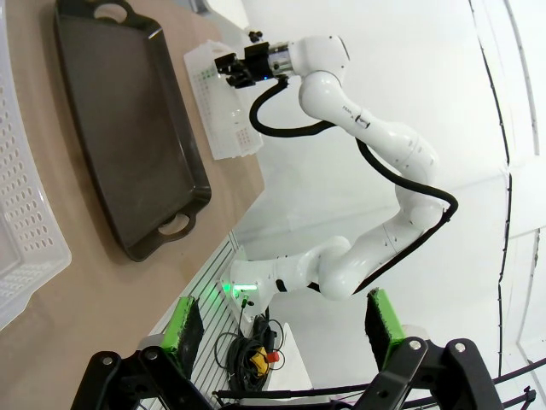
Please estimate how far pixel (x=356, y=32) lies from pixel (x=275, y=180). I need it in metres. 0.974 metres
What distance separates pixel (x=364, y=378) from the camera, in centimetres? 220.1 centimetres
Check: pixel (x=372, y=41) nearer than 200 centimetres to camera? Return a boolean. True
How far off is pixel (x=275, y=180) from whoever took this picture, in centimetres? 186.7 centimetres
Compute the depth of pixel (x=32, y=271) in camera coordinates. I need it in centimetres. 20.8 centimetres
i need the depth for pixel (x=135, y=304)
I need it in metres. 0.388 metres
